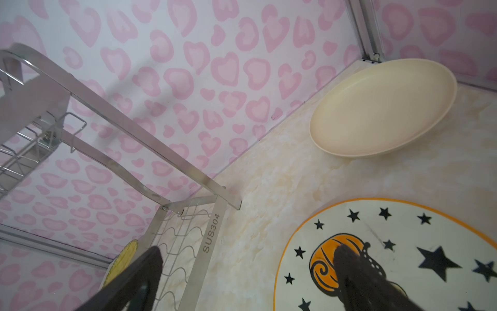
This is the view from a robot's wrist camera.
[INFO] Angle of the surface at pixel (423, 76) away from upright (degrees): 61
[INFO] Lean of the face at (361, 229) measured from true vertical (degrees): 77
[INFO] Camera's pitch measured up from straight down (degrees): 59
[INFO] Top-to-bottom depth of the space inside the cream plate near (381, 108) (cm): 2.6
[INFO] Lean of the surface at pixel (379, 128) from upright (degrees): 89
